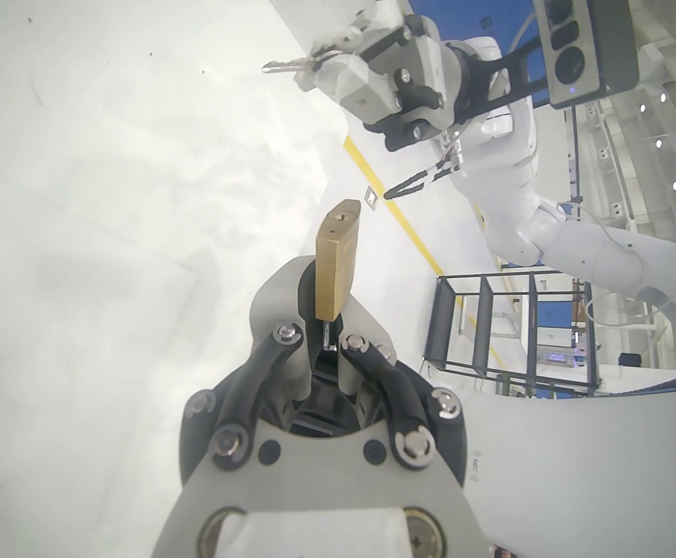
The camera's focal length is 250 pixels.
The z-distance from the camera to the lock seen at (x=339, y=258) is 9.2 cm.
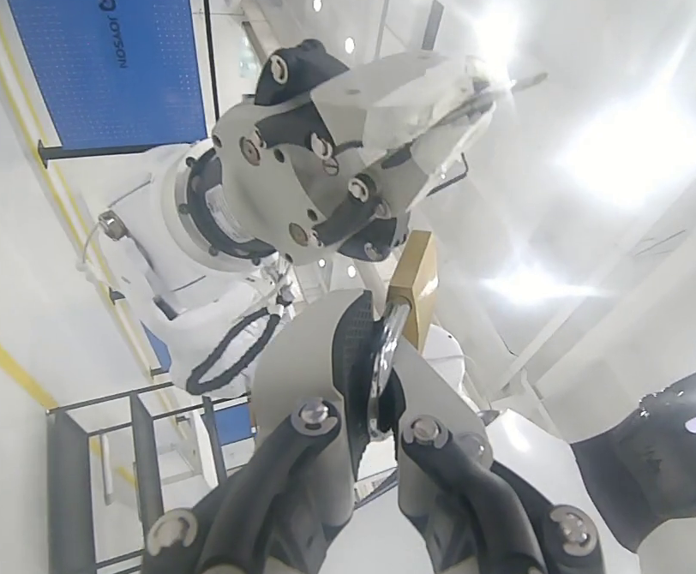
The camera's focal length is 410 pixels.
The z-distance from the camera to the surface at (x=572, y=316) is 360.9 cm.
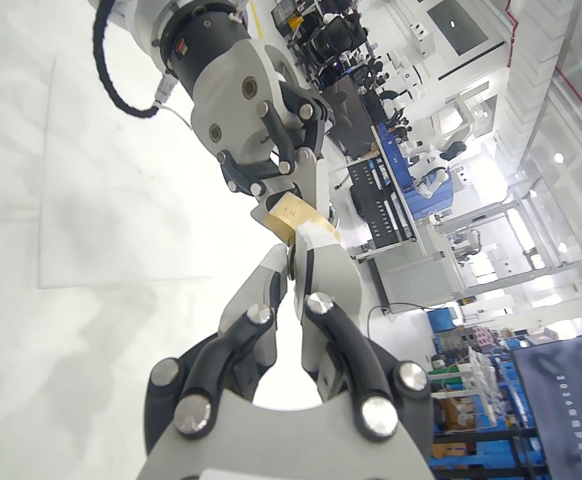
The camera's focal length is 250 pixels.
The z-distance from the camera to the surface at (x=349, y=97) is 402.6 cm.
